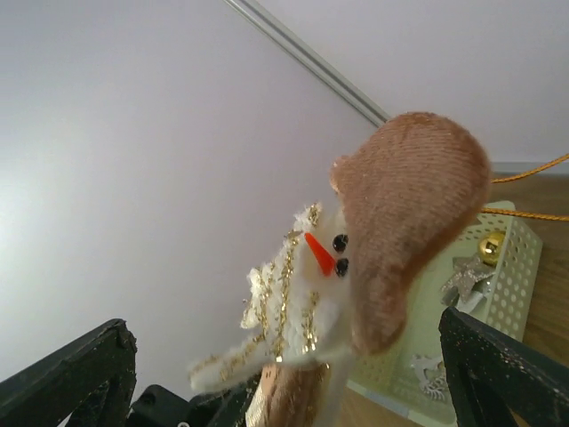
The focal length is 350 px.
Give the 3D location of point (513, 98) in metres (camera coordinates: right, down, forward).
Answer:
(0.312, -0.159, 0.471)

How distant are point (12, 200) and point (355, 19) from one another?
64.9 cm

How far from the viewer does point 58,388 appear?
0.209 feet

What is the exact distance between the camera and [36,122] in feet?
1.955

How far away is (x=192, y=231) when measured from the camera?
0.707 m

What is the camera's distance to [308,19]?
1.947 ft

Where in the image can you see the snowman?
(356,258)

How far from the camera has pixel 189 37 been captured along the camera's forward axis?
647 millimetres

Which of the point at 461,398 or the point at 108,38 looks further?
the point at 108,38

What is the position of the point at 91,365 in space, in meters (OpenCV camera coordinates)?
(-0.042, 0.032, 0.073)

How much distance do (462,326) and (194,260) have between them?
68.0cm

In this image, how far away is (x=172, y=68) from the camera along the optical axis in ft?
2.122

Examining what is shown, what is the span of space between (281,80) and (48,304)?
0.623 metres

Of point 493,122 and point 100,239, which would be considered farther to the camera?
point 100,239

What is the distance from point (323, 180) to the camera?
0.761m

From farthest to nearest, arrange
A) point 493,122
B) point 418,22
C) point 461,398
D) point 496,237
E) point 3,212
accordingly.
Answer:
point 3,212, point 493,122, point 496,237, point 418,22, point 461,398

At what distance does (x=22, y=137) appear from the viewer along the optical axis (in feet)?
1.948

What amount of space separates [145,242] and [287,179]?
31.4 centimetres
